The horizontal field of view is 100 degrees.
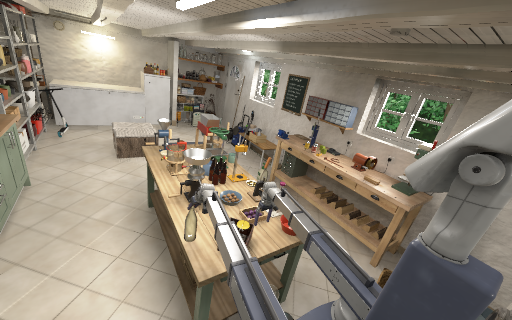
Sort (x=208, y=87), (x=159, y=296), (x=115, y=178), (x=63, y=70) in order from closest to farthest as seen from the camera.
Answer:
(x=159, y=296), (x=115, y=178), (x=63, y=70), (x=208, y=87)

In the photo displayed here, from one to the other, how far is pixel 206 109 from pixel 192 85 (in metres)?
0.790

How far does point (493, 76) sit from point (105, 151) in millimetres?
5261

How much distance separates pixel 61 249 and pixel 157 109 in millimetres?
4267

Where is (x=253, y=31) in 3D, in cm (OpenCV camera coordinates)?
(-2.0, -100.2, 167.8)

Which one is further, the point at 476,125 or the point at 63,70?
the point at 63,70

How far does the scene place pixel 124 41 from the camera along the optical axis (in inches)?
202.66

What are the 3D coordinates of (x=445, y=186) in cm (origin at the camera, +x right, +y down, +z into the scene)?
(32.6, 4.6, 37.0)

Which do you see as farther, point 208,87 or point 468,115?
point 208,87

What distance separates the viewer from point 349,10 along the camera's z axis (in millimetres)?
946

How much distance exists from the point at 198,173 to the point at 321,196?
7.089 feet

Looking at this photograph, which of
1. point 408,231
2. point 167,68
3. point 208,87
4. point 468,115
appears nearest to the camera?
point 468,115

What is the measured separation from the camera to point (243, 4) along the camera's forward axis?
4.760 ft

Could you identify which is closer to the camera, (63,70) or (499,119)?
(499,119)

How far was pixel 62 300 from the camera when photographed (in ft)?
5.322

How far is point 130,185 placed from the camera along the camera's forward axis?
3.105 meters

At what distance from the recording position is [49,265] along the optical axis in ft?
6.055

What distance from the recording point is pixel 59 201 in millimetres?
2561

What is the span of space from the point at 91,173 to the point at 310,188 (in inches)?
132.03

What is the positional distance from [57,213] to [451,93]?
4.545m

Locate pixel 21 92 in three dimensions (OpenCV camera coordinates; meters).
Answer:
(-3.444, -0.991, 3.160)

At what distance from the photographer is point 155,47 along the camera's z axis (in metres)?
5.532

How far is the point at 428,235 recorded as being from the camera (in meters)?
0.359
